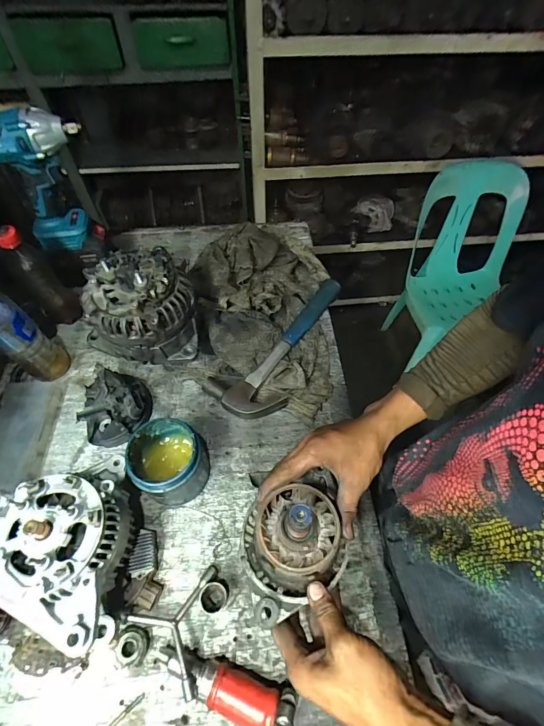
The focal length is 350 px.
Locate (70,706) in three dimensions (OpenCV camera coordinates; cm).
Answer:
(-21.8, 37.3, 37.8)

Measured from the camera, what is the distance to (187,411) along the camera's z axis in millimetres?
569

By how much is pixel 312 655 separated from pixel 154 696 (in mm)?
201

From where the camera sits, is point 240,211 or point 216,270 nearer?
point 216,270

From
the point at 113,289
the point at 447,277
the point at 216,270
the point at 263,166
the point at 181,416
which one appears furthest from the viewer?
the point at 447,277

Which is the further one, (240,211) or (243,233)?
(240,211)

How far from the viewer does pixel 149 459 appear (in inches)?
18.84

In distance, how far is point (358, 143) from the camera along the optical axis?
46.28 inches

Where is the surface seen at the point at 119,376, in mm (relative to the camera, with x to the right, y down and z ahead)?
(-241, 22, 550)

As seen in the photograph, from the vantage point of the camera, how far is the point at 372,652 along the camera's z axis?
302mm

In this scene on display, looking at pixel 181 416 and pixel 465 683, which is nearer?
pixel 465 683

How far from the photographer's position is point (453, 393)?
414 millimetres

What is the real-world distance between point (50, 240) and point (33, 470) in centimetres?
39.9

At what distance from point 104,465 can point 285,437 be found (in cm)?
25.6

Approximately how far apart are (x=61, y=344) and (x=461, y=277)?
149.2cm

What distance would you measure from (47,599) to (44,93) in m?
1.526

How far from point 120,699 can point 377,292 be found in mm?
1743

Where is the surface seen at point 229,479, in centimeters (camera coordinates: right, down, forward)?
(-6.3, 17.0, 50.9)

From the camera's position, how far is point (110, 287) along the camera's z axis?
50.3 cm

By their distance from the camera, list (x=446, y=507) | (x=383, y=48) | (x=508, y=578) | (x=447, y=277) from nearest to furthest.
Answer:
(x=508, y=578) → (x=446, y=507) → (x=383, y=48) → (x=447, y=277)

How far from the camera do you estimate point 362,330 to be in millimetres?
1835

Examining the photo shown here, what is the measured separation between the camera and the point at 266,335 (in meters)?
0.605

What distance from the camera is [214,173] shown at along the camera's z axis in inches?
57.67
